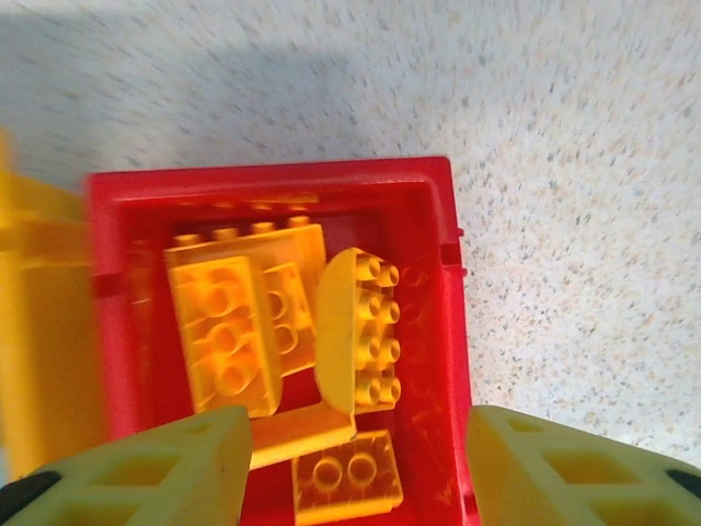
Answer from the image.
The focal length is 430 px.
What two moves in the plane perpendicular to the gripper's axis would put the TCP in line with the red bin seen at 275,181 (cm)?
left by 2.7, up by 3.5
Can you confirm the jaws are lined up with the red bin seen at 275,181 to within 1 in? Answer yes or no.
no
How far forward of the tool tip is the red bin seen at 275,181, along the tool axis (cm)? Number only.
7.0
